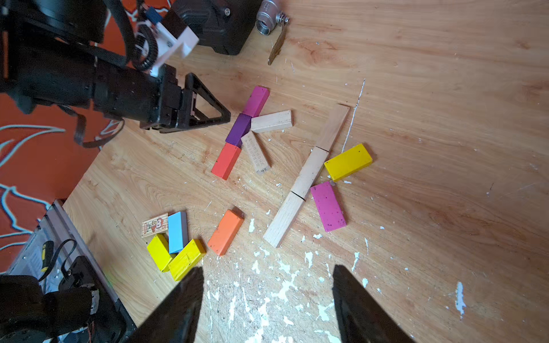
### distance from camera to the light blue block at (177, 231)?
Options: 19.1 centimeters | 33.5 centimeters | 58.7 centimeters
33.5 centimeters

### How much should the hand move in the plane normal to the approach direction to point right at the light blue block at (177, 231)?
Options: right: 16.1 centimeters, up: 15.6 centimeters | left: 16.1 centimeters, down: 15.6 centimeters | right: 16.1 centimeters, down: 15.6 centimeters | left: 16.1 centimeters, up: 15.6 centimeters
left: 16.1 centimeters, down: 15.6 centimeters

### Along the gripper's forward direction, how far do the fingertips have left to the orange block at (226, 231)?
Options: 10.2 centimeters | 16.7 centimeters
16.7 centimeters

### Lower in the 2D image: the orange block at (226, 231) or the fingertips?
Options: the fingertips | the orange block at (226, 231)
the fingertips

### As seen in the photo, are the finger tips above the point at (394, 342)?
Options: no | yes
yes

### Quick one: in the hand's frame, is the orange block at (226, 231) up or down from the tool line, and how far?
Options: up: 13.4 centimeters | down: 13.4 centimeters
down: 13.4 centimeters

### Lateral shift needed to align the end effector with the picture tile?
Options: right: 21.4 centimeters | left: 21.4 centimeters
left: 21.4 centimeters

